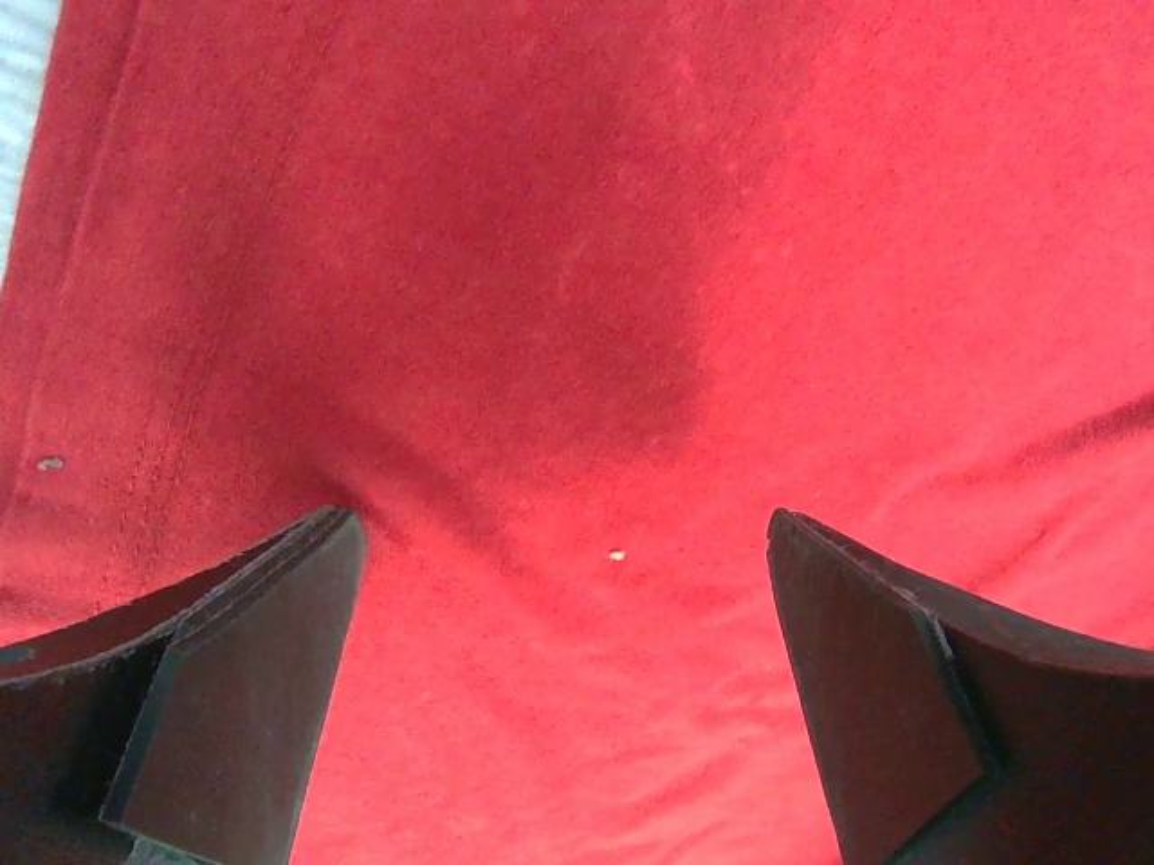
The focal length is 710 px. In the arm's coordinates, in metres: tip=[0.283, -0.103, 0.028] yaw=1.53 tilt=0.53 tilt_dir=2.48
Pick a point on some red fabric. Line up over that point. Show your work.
Red fabric: pixel (550, 287)
Spot straight below the gripper: (541, 486)
Error right in the image: about 0.002 m
Error up in the image: about 0.047 m
Image right, in the arm's axes = (cos(yaw), sin(yaw)) = (cos(1.53), sin(1.53)) = (0.041, 0.999)
Image up, in the arm's axes = (-sin(yaw), cos(yaw)) = (-0.999, 0.041)
Move = error right * image right + error up * image up = 0.002 * (0.041, 0.999) + 0.047 * (-0.999, 0.041) = (-0.047, 0.004) m
Goal = tip + move = (0.283, -0.103) + (-0.047, 0.004) = (0.236, -0.099) m
Length of the move = sqrt((-0.047)^2 + 0.004^2) = 0.047 m
Lined up before the move (within 0.02 m)? 0.047 >= 0.02, so no
